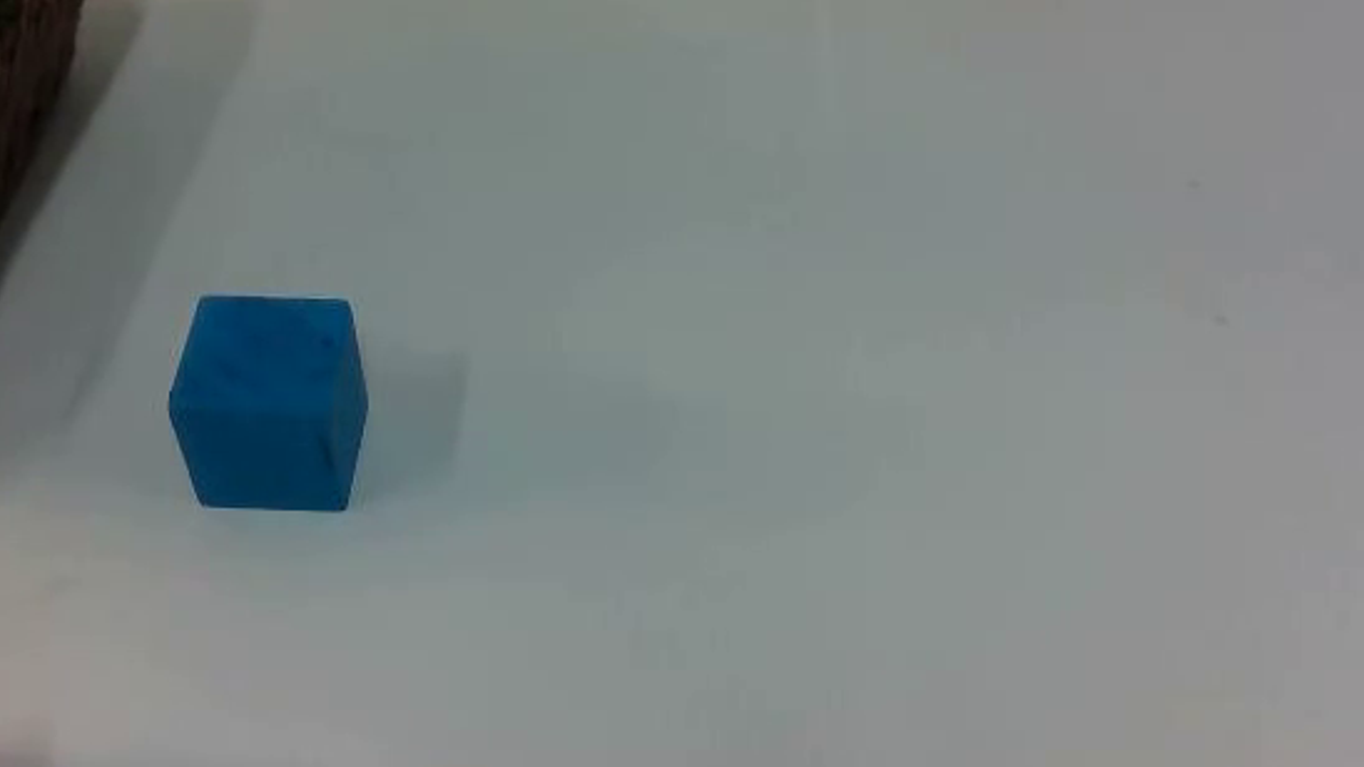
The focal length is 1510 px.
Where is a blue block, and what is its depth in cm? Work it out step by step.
Location: (265, 399)
Endpoints: (265, 506), (271, 299)
Span in pixels = √((271 − 265)² + (506 − 299)²) = 207 px
Actual span ≈ 6.7 cm
Distance from the camera = focal length × actual span ÷ span in pixels = 1510 × 6.7 ÷ 207 = 48.9 cm
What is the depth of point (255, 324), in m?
0.48
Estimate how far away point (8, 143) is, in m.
0.56
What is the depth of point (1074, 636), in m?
0.46
